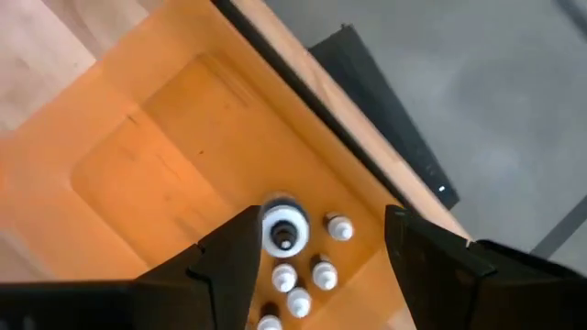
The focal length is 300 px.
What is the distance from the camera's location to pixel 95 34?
0.245m

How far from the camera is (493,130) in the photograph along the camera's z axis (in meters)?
1.142

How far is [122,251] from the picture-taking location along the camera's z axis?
0.248 meters

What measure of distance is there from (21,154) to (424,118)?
1.138 m

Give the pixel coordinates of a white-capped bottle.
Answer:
(283, 227)

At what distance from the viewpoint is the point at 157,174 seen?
0.821 ft

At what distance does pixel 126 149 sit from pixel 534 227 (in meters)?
1.429

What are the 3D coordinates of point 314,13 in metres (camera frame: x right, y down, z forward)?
(0.057, -0.560, 1.087)

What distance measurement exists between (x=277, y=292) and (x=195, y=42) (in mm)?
226

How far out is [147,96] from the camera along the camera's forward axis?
249mm

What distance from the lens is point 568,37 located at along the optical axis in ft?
3.840

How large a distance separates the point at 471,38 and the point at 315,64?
116.9cm

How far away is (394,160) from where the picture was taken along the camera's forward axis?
265 mm

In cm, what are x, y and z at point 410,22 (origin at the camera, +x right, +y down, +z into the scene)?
(42.4, -54.1, 111.5)

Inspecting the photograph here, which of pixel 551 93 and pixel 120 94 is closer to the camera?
pixel 120 94

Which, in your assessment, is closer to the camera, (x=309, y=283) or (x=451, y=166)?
(x=309, y=283)

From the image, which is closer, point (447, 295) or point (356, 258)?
point (447, 295)

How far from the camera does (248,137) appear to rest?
257 mm
